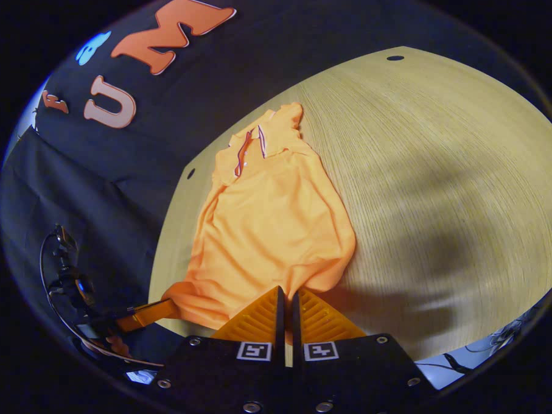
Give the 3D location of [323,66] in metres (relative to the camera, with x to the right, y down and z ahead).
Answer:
(0.147, -0.519, 0.466)

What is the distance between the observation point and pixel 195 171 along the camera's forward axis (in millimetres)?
690

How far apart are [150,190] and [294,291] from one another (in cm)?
99.8

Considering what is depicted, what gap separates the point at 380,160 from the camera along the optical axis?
212 millimetres

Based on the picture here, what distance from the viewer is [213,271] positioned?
0.953 ft

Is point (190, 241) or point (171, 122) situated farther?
point (171, 122)

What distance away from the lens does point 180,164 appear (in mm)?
823

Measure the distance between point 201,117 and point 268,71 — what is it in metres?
0.318

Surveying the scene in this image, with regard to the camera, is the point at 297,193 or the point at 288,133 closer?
the point at 297,193

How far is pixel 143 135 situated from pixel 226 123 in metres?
0.377

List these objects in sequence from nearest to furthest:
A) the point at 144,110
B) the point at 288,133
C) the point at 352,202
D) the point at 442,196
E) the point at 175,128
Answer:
the point at 442,196 → the point at 352,202 → the point at 288,133 → the point at 144,110 → the point at 175,128

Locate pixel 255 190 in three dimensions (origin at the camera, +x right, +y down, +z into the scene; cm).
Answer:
(-3.5, -3.3, 33.4)

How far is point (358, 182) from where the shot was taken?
0.722ft

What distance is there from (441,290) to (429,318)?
0.030 metres

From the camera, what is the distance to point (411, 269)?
0.136m

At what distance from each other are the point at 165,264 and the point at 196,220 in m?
0.187

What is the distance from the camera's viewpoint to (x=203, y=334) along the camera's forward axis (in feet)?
0.779

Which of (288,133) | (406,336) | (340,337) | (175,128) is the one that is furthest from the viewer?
(175,128)

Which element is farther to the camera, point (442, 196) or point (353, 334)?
point (442, 196)

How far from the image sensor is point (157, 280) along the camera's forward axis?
1.511 feet

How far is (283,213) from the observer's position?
265 mm

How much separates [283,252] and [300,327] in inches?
5.76

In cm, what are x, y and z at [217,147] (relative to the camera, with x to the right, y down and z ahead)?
(-21.3, -24.4, 66.0)
